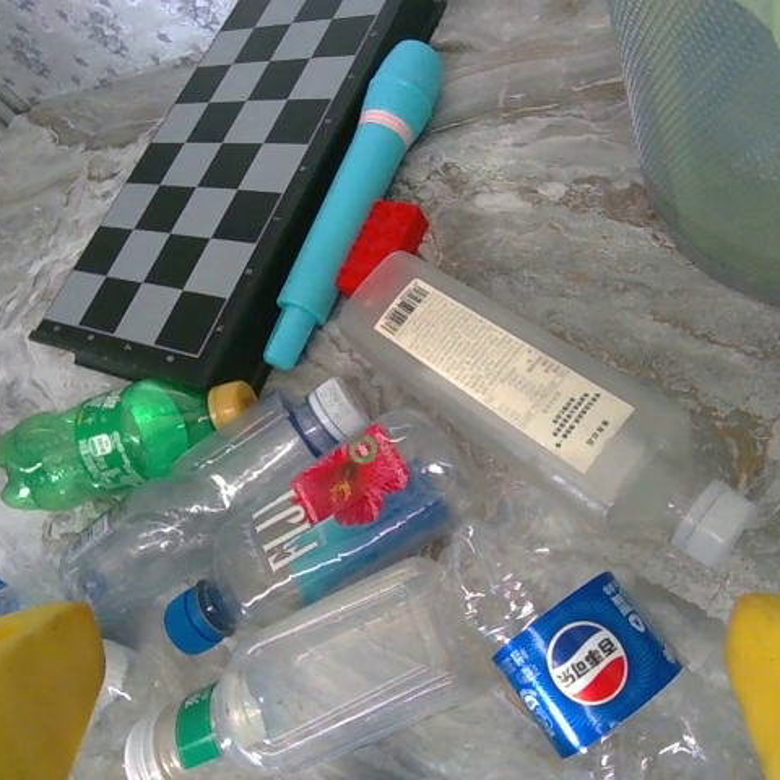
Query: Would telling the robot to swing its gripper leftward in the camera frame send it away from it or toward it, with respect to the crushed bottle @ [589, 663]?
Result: Away from it.
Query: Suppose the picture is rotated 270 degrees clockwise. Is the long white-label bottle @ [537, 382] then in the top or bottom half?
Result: Top.
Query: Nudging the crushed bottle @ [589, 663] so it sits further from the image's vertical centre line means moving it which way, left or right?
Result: Right.
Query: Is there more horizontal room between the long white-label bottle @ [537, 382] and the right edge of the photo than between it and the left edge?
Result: No.
